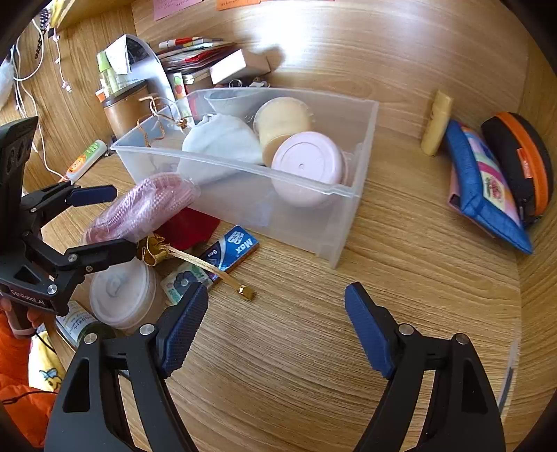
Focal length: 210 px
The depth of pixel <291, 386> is 111 millimeters.
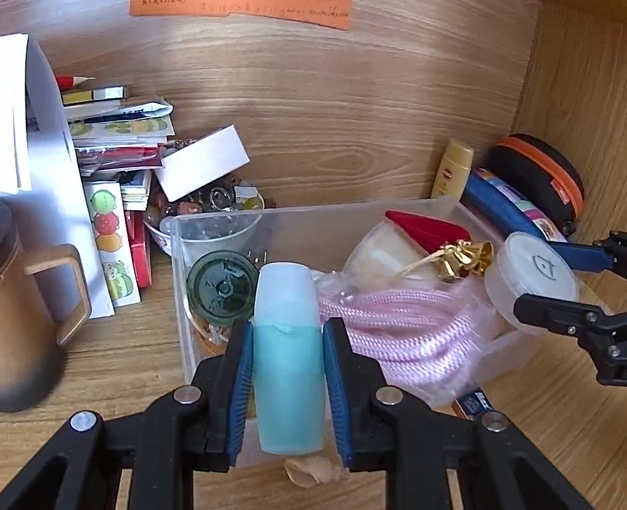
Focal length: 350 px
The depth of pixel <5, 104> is 88 millimeters.
